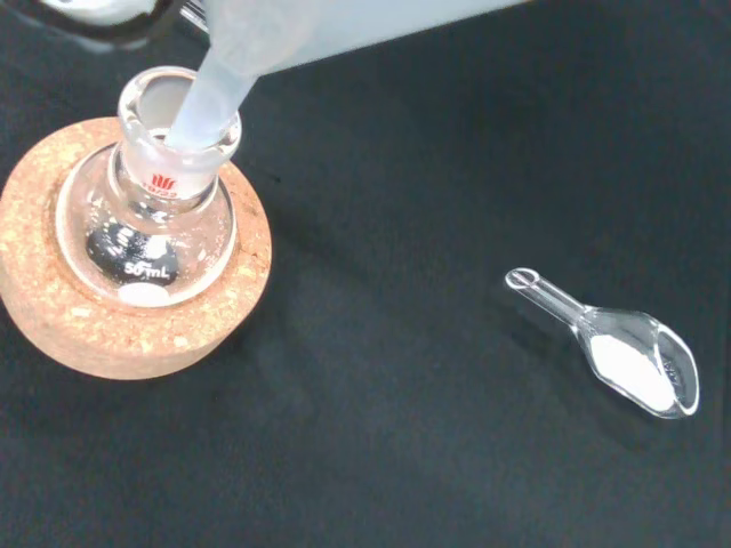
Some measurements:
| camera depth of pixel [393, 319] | 27.6 centimetres |
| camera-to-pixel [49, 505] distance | 19.8 centimetres |
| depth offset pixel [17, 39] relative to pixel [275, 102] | -4.3 centimetres |
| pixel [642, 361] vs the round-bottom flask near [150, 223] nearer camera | the round-bottom flask near [150, 223] |
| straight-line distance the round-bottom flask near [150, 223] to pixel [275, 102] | 11.9 centimetres |
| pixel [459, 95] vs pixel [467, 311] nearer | pixel [467, 311] |
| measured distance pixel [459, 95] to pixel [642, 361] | 15.2 centimetres |
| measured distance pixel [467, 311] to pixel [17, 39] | 19.8 centimetres |
